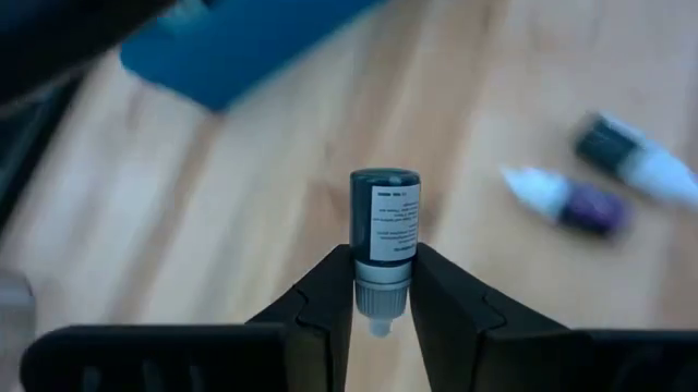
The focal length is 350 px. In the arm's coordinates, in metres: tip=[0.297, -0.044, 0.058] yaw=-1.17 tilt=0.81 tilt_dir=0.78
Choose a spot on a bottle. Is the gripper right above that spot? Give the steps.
Bottle: at (386, 188)
Where the gripper would land: (383, 260)
Gap right in the picture ≈ 0.009 m
Gap up in the picture ≈ 0.013 m
Picture right, in the arm's axes = (cos(yaw), sin(yaw)) = (cos(-1.17), sin(-1.17)) = (0.390, -0.921)
Picture up, in the arm's axes = (-sin(yaw), cos(yaw)) = (0.921, 0.390)
Move = gap right * picture right + gap up * picture up = 0.009 * (0.390, -0.921) + 0.013 * (0.921, 0.390) = (0.015, -0.003) m
New position = tip + move = (0.297, -0.044) + (0.015, -0.003) = (0.312, -0.047) m
Distance to move = sqrt(0.015^2 + (-0.003)^2) = 0.015 m
Lined up (within 0.02 m)? 0.015 < 0.02, so yes
